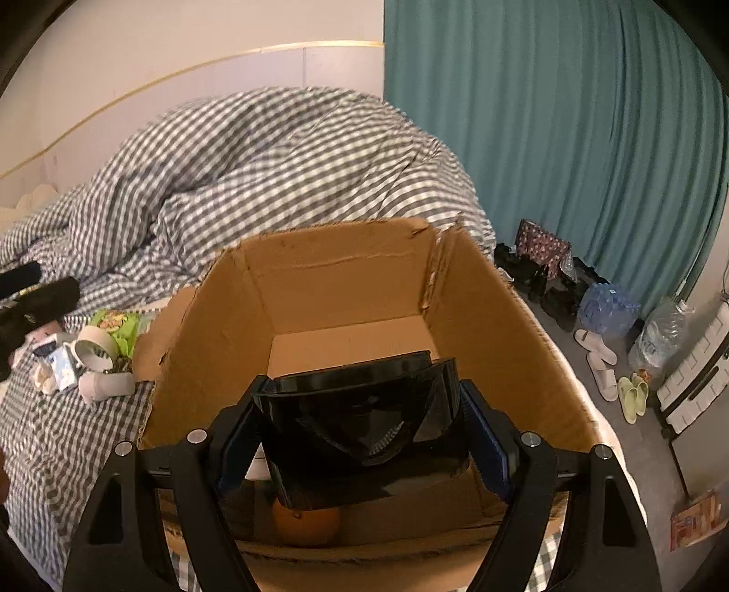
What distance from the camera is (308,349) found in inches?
13.79

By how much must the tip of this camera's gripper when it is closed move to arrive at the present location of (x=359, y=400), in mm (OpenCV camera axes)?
(-3, -7, -46)

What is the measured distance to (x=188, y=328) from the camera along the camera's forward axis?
0.189m

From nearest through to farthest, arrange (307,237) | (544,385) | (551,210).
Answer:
(544,385) → (307,237) → (551,210)

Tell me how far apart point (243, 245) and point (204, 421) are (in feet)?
0.608

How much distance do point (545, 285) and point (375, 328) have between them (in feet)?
4.747

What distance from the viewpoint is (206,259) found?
0.378 metres

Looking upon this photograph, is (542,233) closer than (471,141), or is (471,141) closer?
(471,141)

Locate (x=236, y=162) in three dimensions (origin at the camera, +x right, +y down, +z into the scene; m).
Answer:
(-0.205, -0.229, 0.375)

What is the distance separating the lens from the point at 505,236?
5.318ft

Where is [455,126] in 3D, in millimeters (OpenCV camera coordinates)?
(444, -872, 1118)

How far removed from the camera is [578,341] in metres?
1.109

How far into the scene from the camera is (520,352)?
17.8 centimetres

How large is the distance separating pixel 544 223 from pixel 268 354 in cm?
191.3

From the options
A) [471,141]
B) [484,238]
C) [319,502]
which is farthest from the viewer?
[471,141]

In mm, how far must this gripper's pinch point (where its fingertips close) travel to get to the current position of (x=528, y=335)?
119

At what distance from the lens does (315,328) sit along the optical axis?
37.1 centimetres

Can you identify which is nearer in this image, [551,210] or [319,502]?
[319,502]

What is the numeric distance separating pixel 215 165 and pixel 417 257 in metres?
0.335

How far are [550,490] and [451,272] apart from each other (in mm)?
267

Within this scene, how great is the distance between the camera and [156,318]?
18.9 centimetres

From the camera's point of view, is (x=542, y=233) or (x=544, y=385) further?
(x=542, y=233)

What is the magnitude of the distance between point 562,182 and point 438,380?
6.366 feet

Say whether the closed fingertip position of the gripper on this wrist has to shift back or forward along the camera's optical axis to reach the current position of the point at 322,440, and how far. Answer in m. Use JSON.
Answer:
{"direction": "back", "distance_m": 0.048}

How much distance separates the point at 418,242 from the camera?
303 mm

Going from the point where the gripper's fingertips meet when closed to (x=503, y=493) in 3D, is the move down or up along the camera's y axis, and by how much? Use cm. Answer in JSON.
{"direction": "down", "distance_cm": 1.7}

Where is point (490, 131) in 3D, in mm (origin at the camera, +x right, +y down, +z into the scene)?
(655, -903, 1150)
